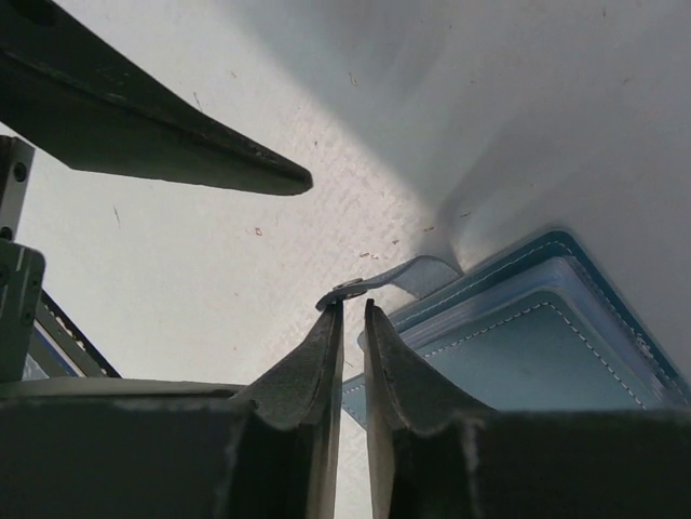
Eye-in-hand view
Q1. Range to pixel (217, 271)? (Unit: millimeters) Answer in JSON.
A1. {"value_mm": 247}

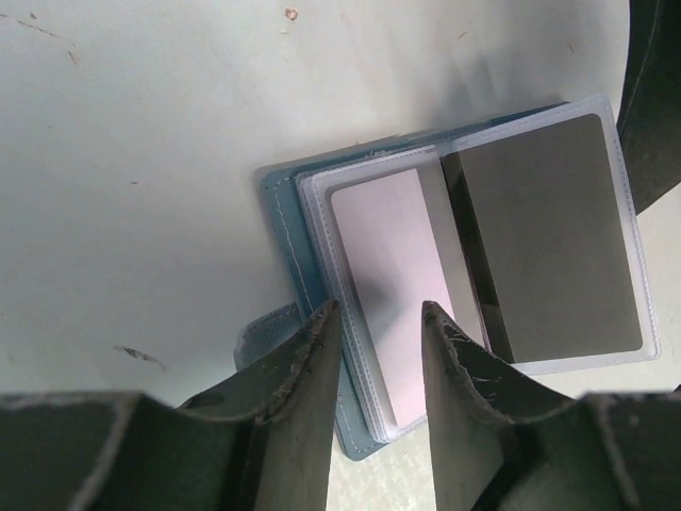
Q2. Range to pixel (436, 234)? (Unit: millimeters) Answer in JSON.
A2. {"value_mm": 164}

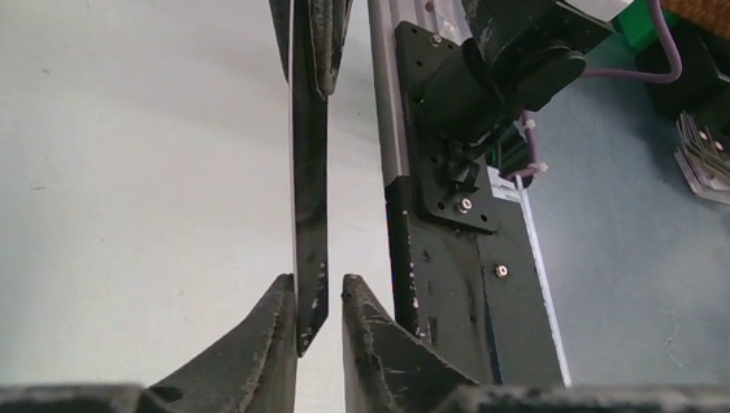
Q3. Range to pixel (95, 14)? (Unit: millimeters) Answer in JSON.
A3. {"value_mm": 334}

